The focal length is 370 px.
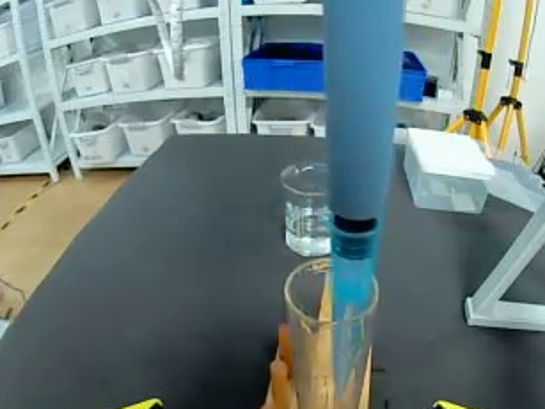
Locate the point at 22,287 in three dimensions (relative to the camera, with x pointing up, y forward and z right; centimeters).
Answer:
(-33.2, 148.5, -121.7)

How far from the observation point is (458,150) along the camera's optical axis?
0.48 meters

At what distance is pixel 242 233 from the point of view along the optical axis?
0.44 metres

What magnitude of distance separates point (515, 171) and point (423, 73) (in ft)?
3.85

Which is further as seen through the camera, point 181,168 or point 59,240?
point 59,240

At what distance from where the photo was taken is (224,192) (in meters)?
0.52

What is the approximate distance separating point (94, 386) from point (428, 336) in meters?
0.30

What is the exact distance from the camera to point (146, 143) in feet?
6.99

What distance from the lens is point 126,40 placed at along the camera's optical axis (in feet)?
7.41

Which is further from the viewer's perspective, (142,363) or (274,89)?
(274,89)

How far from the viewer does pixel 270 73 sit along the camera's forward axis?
1.72 m

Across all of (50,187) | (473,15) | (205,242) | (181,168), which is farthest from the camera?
(50,187)

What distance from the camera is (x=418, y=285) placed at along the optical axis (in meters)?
0.36

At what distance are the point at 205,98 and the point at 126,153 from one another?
0.59m

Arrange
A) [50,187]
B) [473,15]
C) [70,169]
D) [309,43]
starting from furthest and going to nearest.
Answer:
1. [70,169]
2. [50,187]
3. [309,43]
4. [473,15]

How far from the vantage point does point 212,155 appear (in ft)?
2.07

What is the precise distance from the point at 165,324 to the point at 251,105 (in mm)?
1760

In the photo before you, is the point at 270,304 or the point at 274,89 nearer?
the point at 270,304

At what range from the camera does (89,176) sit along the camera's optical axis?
233.2 cm

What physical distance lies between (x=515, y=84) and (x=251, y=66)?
1300 mm

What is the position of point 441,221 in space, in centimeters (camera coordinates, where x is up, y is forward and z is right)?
(-1.6, 44.8, 21.5)

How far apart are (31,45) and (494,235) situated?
2.79 metres

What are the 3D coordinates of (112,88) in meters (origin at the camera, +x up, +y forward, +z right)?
(0.708, 1.982, -0.924)
